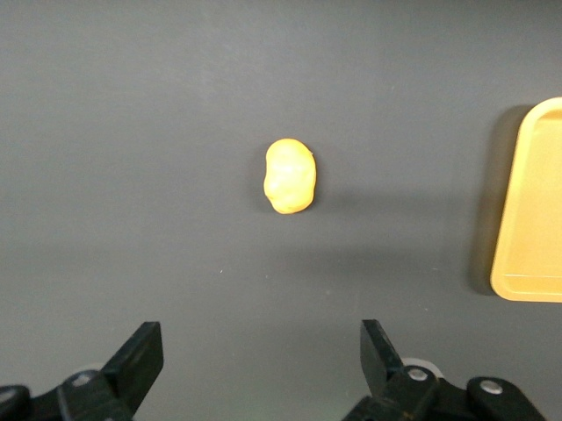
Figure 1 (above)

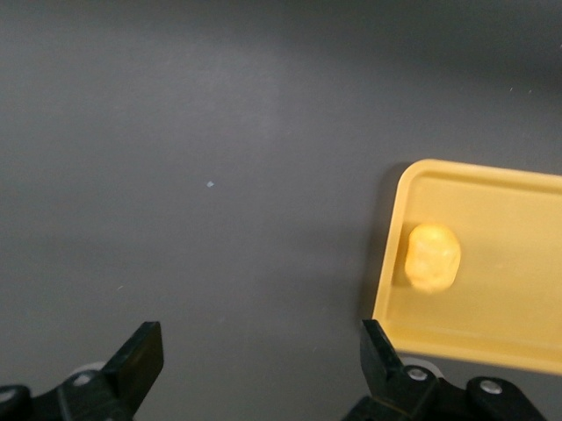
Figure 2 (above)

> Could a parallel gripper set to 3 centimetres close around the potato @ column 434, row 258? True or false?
false
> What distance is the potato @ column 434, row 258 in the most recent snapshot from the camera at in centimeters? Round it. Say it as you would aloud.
forty-two centimetres
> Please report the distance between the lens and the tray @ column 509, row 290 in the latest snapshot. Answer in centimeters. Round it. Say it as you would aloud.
forty-seven centimetres
